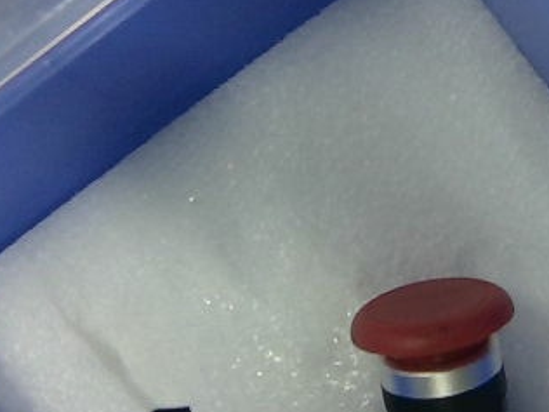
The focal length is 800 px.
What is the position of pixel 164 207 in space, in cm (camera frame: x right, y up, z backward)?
(-2.8, 0.0, -21.3)

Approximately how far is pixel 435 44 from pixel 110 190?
3.61 inches

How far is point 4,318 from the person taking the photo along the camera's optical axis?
0.723ft

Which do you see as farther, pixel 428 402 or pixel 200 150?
pixel 200 150

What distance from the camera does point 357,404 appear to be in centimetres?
21.3

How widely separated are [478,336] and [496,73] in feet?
0.218

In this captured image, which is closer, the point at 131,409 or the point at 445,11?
the point at 445,11

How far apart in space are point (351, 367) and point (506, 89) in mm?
82

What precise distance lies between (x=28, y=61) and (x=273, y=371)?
9.8cm

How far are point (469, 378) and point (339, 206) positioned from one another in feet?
0.177

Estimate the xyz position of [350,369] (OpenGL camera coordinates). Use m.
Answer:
(0.020, -0.042, -0.212)

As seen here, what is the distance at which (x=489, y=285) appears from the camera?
194 millimetres

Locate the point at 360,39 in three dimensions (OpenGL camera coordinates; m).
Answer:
(0.022, 0.043, -0.202)

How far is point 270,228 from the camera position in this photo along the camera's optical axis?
21.0 centimetres

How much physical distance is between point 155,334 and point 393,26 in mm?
100

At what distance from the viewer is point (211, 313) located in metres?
0.214

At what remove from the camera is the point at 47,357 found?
220 mm

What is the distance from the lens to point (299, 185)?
0.208m

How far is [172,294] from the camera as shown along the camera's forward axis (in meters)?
0.215

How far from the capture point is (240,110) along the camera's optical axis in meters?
0.208
